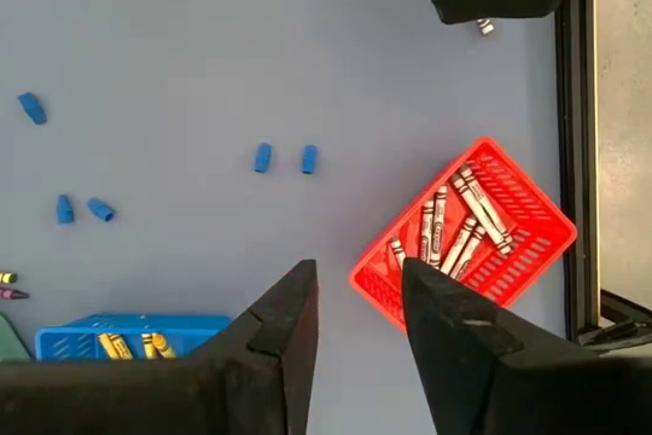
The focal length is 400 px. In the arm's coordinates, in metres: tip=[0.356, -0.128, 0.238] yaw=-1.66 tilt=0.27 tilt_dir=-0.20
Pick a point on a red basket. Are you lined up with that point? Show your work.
Red basket: at (500, 276)
Going straight down, the gripper lands at: (325, 212)
Error right in the image ≈ 0.149 m
Error up in the image ≈ -0.052 m
Image right, in the arm's axes = (cos(yaw), sin(yaw)) = (cos(-1.66), sin(-1.66)) = (-0.089, -0.996)
Image up, in the arm's axes = (-sin(yaw), cos(yaw)) = (0.996, -0.089)
Move = error right × image right + error up × image up = 0.149 × (-0.089, -0.996) + (-0.052) × (0.996, -0.089) = (-0.065, -0.144) m
Goal = tip + move = (0.356, -0.128) + (-0.065, -0.144) = (0.291, -0.272) m
Distance to move = √((-0.065)² + (-0.144)²) = 0.158 m
Lined up (within 0.02 m)? 0.158 ≥ 0.02, so no
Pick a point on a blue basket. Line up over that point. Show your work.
Blue basket: at (65, 342)
Going straight down, the gripper lands at: (325, 212)
Error right in the image ≈ -0.215 m
Error up in the image ≈ -0.105 m
Image right, in the arm's axes = (cos(yaw), sin(yaw)) = (cos(-1.66), sin(-1.66)) = (-0.089, -0.996)
Image up, in the arm's axes = (-sin(yaw), cos(yaw)) = (0.996, -0.089)
Move = error right × image right + error up × image up = -0.215 × (-0.089, -0.996) + (-0.105) × (0.996, -0.089) = (-0.085, 0.223) m
Goal = tip + move = (0.356, -0.128) + (-0.085, 0.223) = (0.271, 0.095) m
Distance to move = √((-0.085)² + 0.223²) = 0.239 m
Lined up before moving (within 0.02 m)? 0.239 ≥ 0.02, so no
